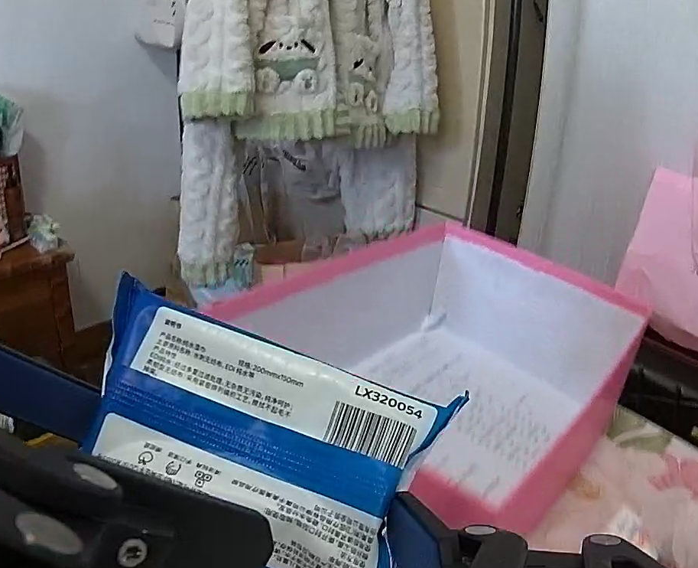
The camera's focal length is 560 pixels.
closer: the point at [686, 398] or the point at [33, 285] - The point at [686, 398].
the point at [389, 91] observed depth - 117.5 centimetres.
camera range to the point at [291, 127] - 104.3 centimetres.
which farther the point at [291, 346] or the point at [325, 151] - The point at [325, 151].
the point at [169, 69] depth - 150.3 centimetres.
